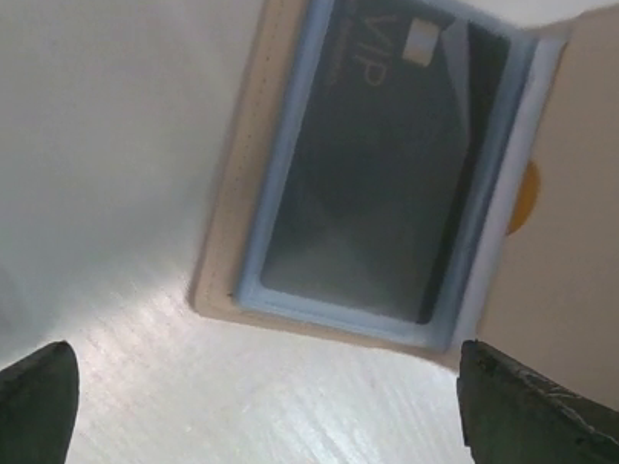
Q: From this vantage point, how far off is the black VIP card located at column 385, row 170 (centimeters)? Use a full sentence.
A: Relative to the camera, the black VIP card located at column 385, row 170 sits at a depth of 19.6 cm.
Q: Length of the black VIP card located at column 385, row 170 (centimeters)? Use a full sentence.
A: The physical length of the black VIP card located at column 385, row 170 comes to roughly 9.2 cm.
